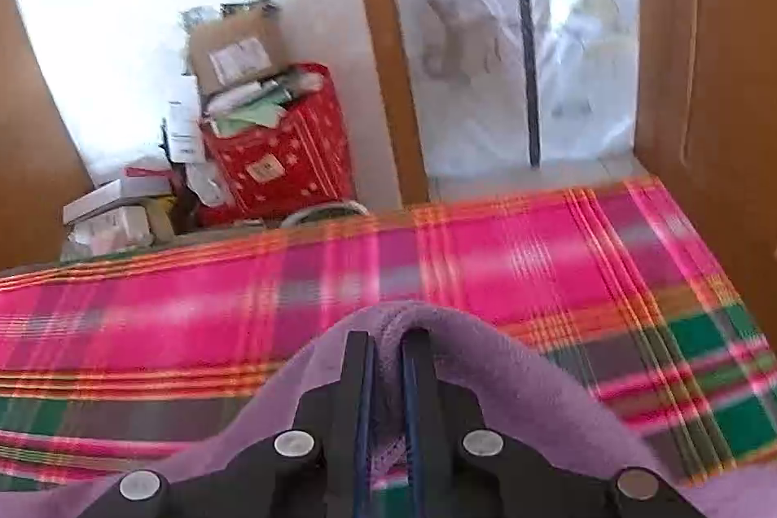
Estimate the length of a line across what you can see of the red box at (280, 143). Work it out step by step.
Real size ≈ 30.6 cm
Endpoints: (215, 160), (344, 127)
Apparent size = √((344 - 215)² + (160 - 127)²) = 133 px
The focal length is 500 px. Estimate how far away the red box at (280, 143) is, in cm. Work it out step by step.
Depth = focal length × real size / apparent size = 500 × 30.6 / 133 = 115.0 cm
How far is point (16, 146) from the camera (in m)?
1.040
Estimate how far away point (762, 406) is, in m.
0.226
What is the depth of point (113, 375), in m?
0.342
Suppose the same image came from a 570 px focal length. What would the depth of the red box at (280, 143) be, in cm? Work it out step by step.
Depth = focal length × real size / apparent size = 570 × 30.6 / 133 = 131.1 cm
